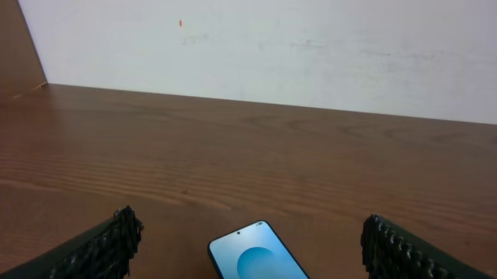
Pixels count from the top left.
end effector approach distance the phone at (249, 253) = 11.2 cm.
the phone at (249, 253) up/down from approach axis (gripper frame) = Down by 14.8 cm.
